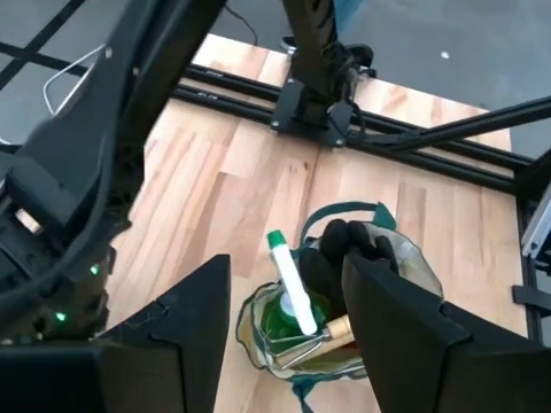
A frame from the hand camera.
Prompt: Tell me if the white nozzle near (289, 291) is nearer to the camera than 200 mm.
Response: no

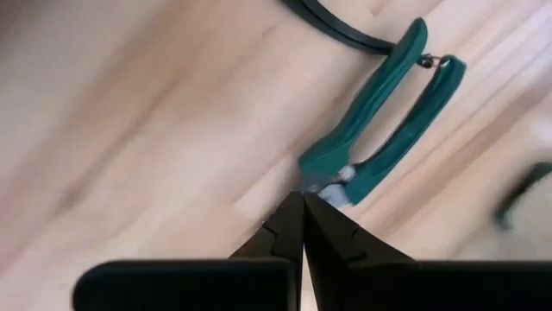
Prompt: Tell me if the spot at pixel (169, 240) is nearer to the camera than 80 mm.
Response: no

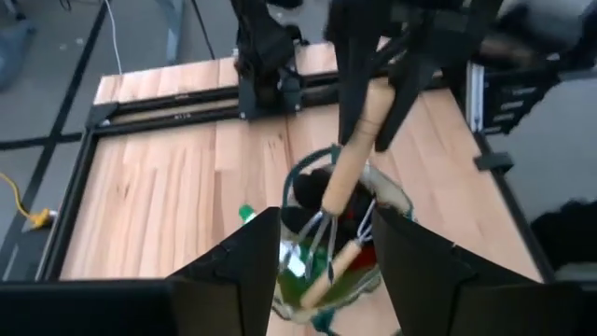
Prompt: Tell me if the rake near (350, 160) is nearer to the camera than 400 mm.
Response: yes

